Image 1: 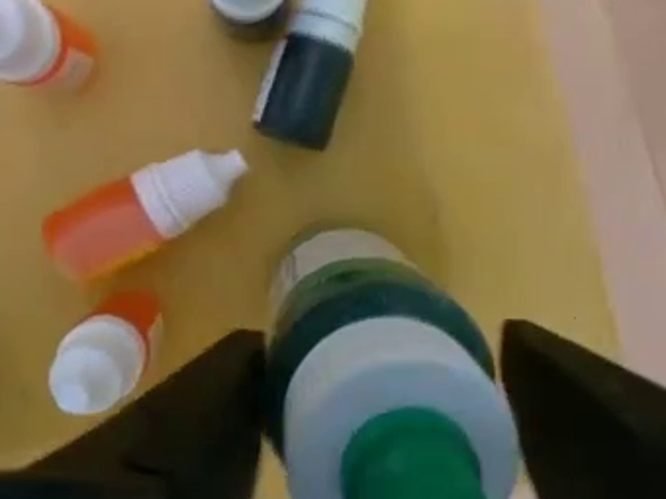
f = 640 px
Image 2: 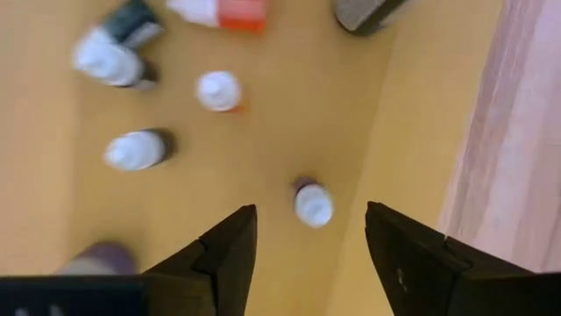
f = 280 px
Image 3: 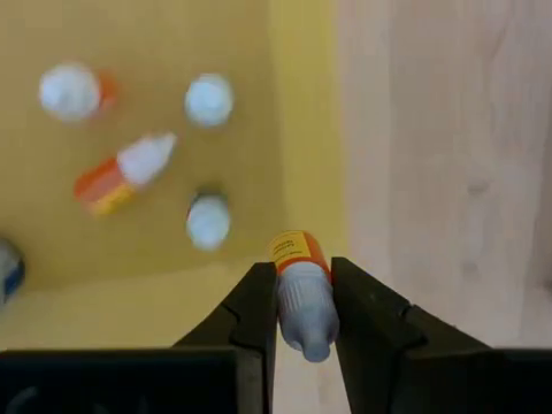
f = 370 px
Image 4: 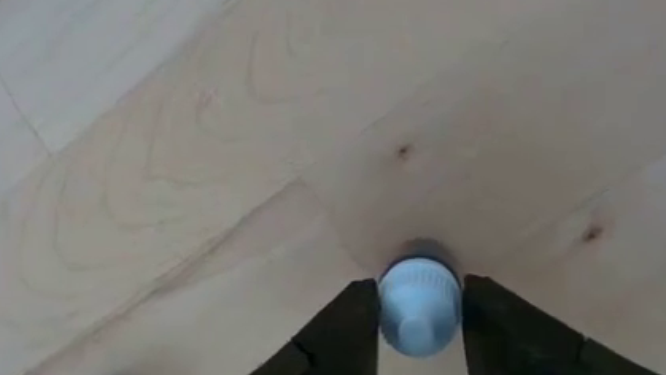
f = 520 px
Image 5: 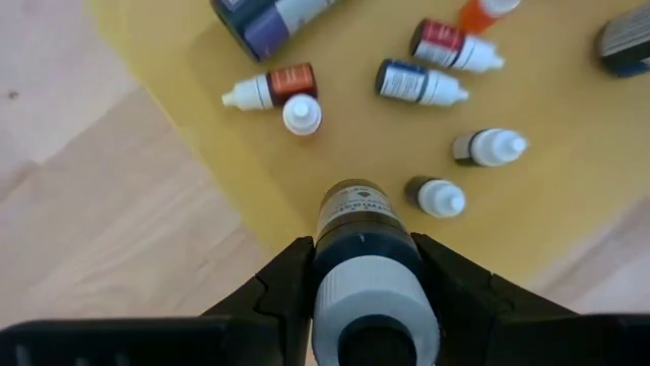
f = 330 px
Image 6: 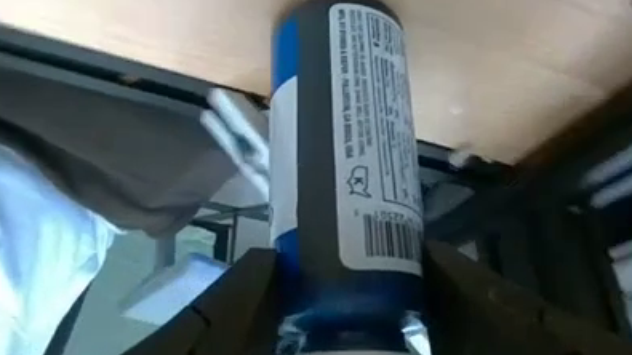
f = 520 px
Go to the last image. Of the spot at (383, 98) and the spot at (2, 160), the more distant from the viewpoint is the spot at (2, 160).
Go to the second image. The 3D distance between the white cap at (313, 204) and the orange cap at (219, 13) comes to 10.2 cm.
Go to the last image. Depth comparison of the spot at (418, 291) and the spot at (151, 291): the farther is the spot at (151, 291).
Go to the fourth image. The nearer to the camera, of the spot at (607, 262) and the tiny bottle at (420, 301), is the tiny bottle at (420, 301).
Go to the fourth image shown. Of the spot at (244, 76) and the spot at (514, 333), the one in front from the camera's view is the spot at (514, 333).
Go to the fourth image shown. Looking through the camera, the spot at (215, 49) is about 14.1 cm away.
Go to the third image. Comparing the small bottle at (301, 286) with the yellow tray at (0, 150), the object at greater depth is the yellow tray.
